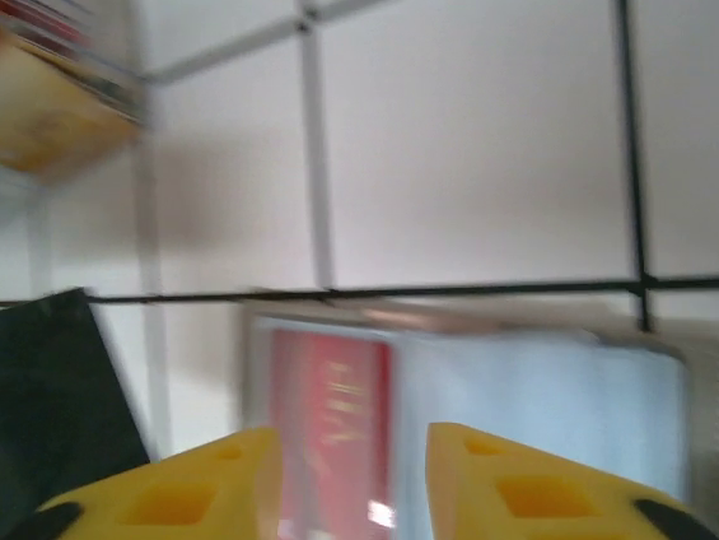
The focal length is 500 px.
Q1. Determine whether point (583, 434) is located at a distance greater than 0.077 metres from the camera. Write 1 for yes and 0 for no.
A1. 1

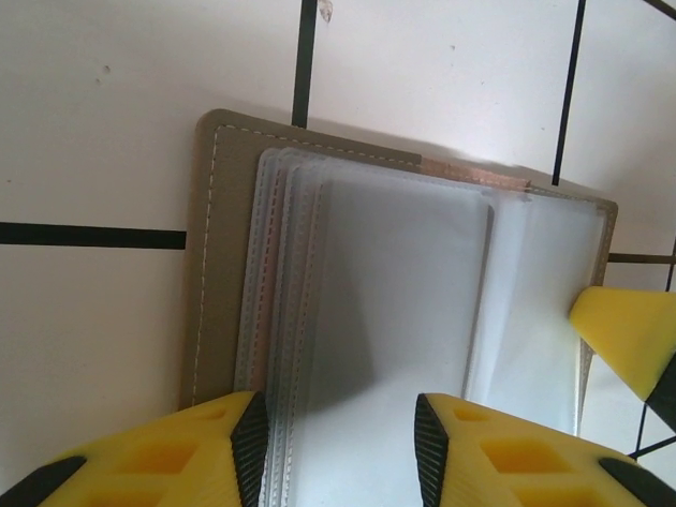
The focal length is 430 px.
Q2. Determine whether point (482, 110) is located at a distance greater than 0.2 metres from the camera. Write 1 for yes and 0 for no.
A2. 0

